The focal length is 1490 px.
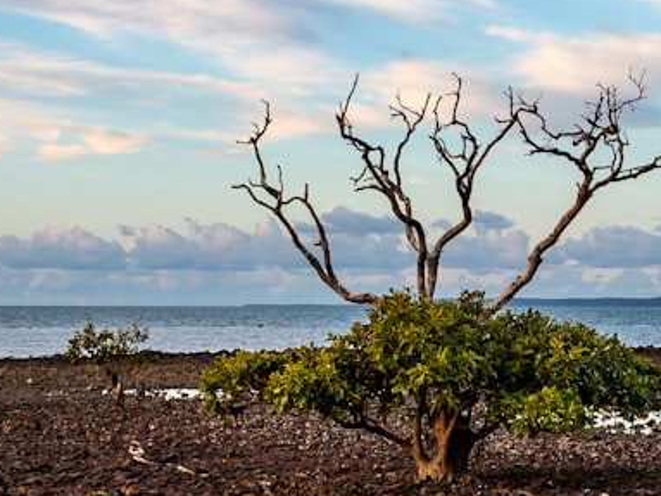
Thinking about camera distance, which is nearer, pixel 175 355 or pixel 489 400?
pixel 489 400

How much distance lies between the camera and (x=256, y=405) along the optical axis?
35468mm

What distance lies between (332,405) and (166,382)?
28.4 meters

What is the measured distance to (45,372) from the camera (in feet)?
175

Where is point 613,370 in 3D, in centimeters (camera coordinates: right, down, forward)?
(355, 155, 1959)

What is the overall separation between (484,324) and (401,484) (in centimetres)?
236

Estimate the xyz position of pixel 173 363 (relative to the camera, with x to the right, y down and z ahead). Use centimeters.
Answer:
(-664, 491, 6277)

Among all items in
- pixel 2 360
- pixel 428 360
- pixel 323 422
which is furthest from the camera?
pixel 2 360

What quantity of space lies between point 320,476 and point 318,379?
247cm

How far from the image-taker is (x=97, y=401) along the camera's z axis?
124 feet

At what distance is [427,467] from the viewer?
66.4 ft

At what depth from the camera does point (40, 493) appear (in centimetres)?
1874

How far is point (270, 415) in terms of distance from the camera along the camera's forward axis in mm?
30765

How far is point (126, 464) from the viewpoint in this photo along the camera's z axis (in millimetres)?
22004

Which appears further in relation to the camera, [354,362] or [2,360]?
[2,360]

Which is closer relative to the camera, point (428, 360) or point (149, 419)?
point (428, 360)

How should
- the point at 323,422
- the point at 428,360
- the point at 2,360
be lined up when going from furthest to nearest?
the point at 2,360, the point at 323,422, the point at 428,360

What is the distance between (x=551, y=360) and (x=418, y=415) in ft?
6.80

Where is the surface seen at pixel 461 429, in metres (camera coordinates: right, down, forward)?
(1.70, 2.39, 20.08)

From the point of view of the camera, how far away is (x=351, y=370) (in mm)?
19359

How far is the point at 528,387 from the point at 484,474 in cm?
224

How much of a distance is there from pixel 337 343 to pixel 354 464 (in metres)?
3.72

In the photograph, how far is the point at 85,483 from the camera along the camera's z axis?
19760 mm
